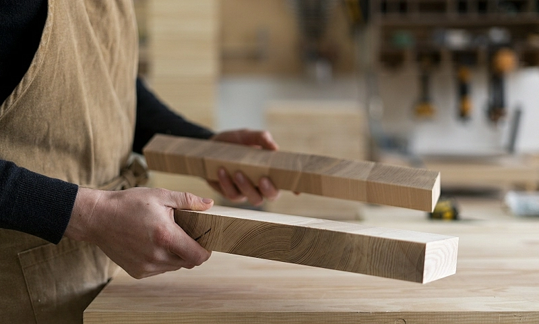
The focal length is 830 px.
range to the wood plank at pixel column 299, row 171 (mm) = 1167
distance from camera to the spot at column 52, row 221 (mm) = 962
measured distance the wood plank at pixel column 299, row 171 to the spot at column 83, row 133 (mm) = 302
the spot at column 38, row 84 depth estimate (mm) = 1022
depth reading for the spot at column 83, row 133 (mm) = 1083
camera range to the spot at column 40, row 136 (mm) = 1046
